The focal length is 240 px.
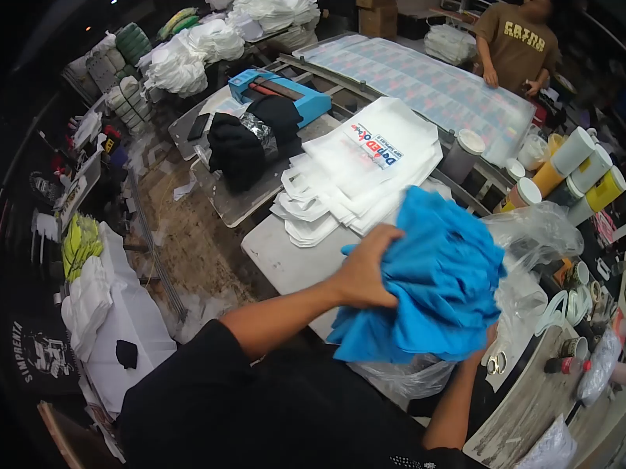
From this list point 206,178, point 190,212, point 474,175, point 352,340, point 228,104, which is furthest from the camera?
point 190,212

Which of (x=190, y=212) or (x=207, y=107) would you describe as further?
(x=190, y=212)

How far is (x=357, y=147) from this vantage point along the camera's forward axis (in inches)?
30.25

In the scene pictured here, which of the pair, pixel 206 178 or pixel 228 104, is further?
pixel 228 104

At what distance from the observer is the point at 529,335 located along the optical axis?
45.8cm

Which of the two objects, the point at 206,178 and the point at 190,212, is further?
the point at 190,212

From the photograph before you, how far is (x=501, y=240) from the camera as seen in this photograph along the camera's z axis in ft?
1.709

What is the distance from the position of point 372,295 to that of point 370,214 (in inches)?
15.37

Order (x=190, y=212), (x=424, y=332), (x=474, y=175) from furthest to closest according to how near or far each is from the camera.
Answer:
(x=190, y=212) > (x=474, y=175) > (x=424, y=332)

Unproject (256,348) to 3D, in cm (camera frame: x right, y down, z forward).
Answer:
(-8.1, 15.4, 29.8)

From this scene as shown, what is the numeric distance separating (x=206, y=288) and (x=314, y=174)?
125.9 centimetres

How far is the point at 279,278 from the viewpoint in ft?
2.136

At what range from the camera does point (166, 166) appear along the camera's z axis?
2.269 m

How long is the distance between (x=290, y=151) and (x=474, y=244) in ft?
2.120

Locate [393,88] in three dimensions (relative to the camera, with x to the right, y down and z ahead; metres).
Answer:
(0.353, -0.682, 0.920)

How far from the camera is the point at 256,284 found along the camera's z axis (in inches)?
60.79

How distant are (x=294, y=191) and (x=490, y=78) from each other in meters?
1.178

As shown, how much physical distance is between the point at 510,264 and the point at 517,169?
45.6 cm

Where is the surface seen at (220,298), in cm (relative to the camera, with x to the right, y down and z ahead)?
(-63.9, 43.2, 152.5)

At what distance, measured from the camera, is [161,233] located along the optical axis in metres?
1.815

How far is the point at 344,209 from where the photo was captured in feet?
2.175

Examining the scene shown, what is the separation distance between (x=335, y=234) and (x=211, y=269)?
1.270 m

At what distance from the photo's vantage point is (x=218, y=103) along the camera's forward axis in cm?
104.2
